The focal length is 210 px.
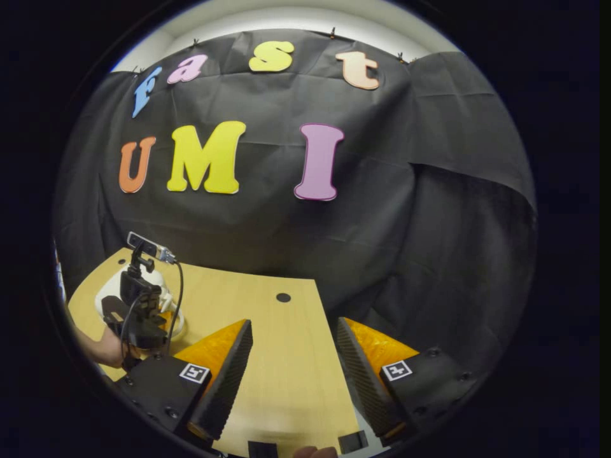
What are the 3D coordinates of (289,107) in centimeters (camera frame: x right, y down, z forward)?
(-4.8, -53.1, 67.1)

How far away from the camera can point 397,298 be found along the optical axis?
2.865 feet

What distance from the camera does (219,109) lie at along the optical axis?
0.646m

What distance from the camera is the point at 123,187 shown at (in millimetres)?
677

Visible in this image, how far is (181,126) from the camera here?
65.1 cm

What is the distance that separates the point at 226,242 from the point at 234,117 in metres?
0.567

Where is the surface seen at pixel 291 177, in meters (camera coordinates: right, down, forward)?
(-0.049, -0.214, 0.742)

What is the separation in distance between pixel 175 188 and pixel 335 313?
98.7 centimetres

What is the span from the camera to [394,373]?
0.199 feet

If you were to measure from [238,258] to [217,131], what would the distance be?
589 mm

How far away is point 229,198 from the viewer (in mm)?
751

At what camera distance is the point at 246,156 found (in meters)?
0.711

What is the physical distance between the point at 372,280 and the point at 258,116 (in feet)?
3.053

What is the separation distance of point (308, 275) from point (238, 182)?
515 mm

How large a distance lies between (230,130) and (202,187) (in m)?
0.273

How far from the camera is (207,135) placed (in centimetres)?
67.5

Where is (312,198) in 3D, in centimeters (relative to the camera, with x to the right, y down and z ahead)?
(2.9, -13.2, 77.1)

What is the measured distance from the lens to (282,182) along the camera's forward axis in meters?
0.743
